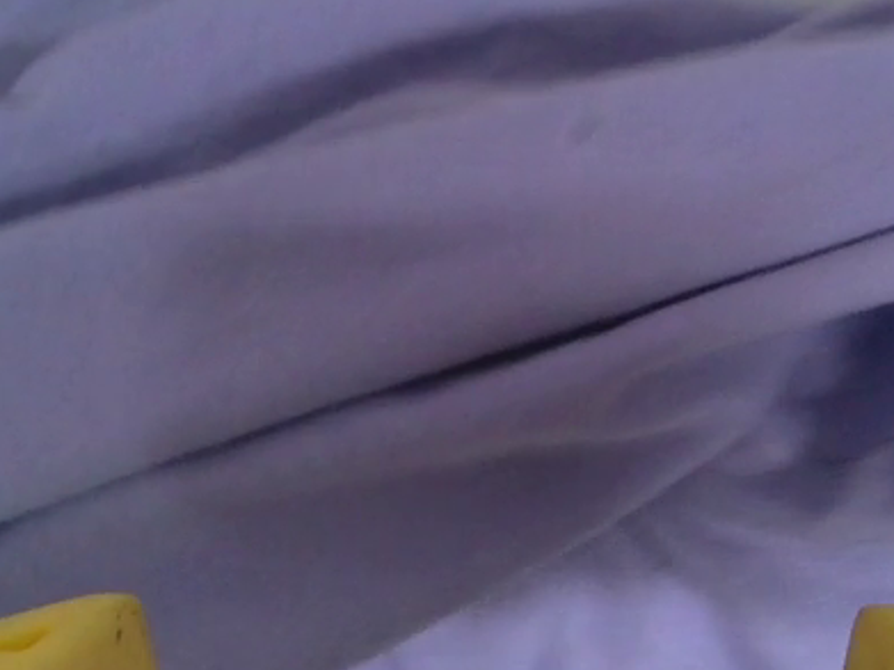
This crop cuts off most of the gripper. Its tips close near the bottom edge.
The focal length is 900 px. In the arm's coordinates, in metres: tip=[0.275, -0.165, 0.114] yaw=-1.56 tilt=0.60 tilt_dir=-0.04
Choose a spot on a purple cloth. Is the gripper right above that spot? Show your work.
Purple cloth: at (174, 323)
Where the gripper would land: (486, 574)
Error right in the picture ~ -0.054 m
Error up in the picture ~ 0.042 m
Picture right, in the arm's axes = (cos(yaw), sin(yaw)) = (cos(-1.56), sin(-1.56)) = (0.011, -1.000)
Picture up, in the arm's axes = (-sin(yaw), cos(yaw)) = (1.000, 0.011)
Move = error right * picture right + error up * picture up = -0.054 * (0.011, -1.000) + 0.042 * (1.000, 0.011) = (0.041, 0.054) m
Target = tip + move = (0.275, -0.165) + (0.041, 0.054) = (0.316, -0.111) m
Length of the move = sqrt(0.041**2 + 0.054**2) = 0.068 m
Lined up (within 0.02 m)? 0.068 >= 0.02, so no
